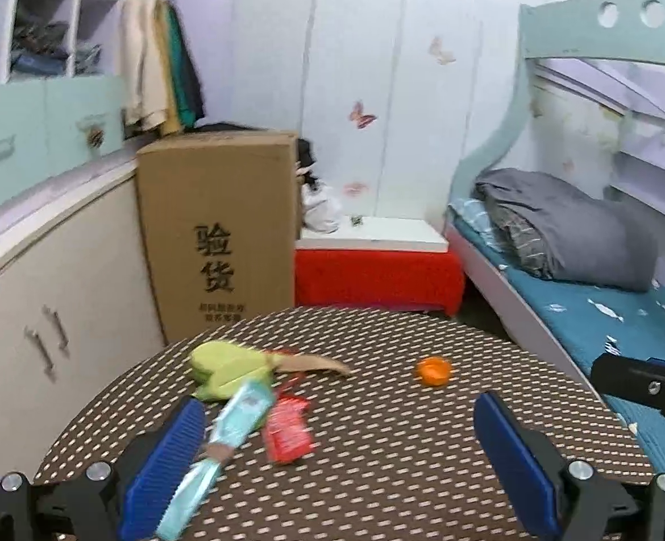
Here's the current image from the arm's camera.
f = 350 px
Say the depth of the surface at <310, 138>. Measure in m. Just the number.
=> 1.5
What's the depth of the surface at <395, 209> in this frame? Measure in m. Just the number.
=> 1.7
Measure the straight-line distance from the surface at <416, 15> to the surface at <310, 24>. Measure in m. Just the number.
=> 0.5
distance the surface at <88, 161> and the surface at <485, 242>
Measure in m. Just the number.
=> 1.5
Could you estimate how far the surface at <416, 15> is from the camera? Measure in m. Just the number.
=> 1.3
